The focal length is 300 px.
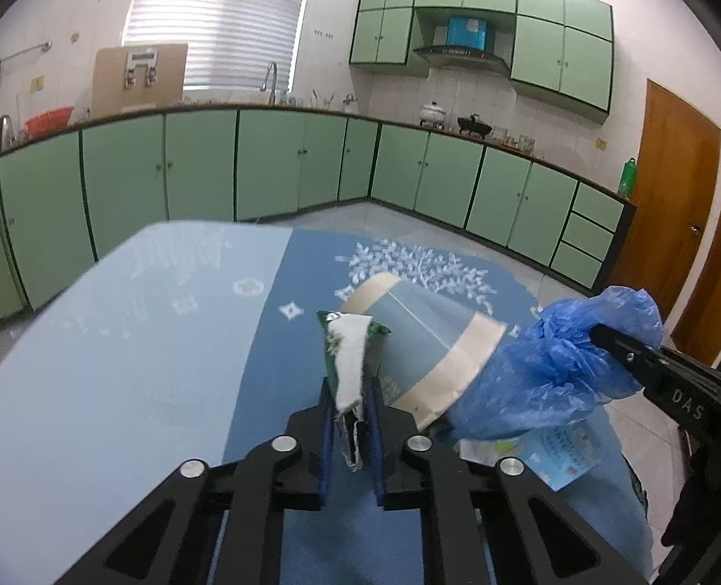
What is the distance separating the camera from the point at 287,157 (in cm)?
172.3

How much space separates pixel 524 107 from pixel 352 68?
5.302 ft

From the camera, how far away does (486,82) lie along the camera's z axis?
6.502ft

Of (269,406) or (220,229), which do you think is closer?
(269,406)

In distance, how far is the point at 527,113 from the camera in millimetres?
1890

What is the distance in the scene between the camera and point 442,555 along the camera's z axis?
3.8 centimetres

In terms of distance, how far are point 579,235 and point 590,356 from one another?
6.765ft

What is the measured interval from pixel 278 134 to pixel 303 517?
1.874 metres

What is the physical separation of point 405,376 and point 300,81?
2.632 metres

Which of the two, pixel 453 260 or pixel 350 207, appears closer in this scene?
pixel 453 260

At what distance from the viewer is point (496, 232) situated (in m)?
2.019

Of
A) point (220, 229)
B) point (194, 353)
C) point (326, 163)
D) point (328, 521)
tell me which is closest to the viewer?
point (328, 521)

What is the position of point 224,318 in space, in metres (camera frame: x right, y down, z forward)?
(-0.119, 0.022, 0.242)

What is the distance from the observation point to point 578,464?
126mm

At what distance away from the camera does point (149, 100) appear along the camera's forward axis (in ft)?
3.371

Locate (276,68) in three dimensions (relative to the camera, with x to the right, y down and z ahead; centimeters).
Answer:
(-57.8, -160.9, 164.0)

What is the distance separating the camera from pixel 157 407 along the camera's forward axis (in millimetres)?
154

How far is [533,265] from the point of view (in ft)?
6.263

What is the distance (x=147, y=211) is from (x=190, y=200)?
24.9cm

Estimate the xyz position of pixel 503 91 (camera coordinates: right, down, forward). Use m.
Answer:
(1.226, -1.732, 1.931)

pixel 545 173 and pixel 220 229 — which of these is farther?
pixel 545 173

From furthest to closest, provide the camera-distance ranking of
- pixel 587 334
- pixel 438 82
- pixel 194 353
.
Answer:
pixel 438 82, pixel 194 353, pixel 587 334

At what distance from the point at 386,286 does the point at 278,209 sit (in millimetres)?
1873
